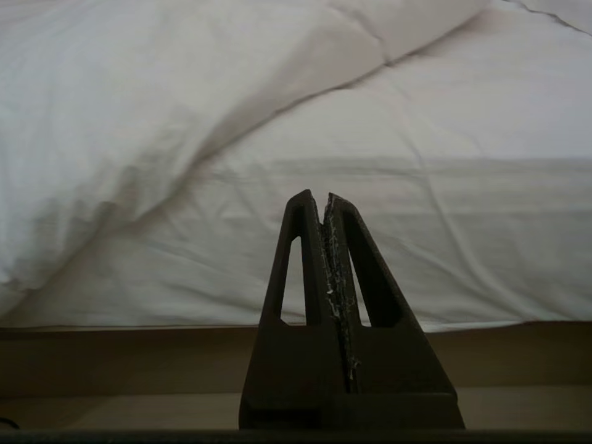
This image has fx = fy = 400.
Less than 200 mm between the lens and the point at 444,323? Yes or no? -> no
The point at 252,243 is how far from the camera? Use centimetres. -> 44.6 cm
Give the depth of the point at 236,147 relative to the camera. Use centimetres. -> 41.7 cm
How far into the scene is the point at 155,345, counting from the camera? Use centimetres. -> 66.6 cm
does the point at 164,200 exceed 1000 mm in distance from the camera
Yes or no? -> no
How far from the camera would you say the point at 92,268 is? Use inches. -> 18.3 in
